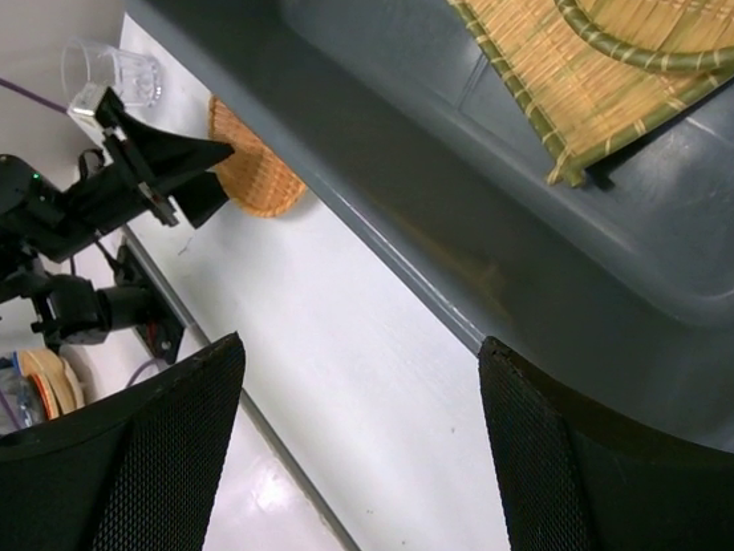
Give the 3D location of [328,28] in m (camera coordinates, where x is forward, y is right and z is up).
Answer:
(0.445, -0.033, 0.211)

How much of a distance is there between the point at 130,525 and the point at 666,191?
30.4cm

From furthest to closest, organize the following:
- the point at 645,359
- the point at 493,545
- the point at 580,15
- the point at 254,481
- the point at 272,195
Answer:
the point at 254,481 > the point at 272,195 > the point at 493,545 > the point at 580,15 > the point at 645,359

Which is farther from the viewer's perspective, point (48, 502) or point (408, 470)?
point (408, 470)

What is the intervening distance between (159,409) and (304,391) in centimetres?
46.6

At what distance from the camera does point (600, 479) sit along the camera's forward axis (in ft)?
0.212

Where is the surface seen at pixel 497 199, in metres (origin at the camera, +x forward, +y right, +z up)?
(0.333, 0.084, 0.049)

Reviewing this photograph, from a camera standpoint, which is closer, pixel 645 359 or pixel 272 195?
pixel 645 359

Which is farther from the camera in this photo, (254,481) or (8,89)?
(8,89)

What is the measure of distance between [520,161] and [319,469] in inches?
15.00

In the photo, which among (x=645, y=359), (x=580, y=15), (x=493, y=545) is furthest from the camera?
(x=493, y=545)

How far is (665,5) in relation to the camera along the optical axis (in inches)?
10.10

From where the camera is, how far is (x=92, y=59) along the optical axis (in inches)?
24.53

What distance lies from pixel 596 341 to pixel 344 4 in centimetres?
34.3

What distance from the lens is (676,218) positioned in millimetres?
287

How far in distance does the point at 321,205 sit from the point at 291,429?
253 millimetres

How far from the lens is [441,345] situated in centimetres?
42.0

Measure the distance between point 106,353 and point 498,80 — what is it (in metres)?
0.824

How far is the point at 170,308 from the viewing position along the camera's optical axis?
2.327 feet

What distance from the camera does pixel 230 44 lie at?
380mm

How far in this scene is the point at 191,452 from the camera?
0.360ft

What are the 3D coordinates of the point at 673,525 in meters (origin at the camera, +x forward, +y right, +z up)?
(0.052, 0.032, -0.026)

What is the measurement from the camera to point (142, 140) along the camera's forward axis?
0.503 m
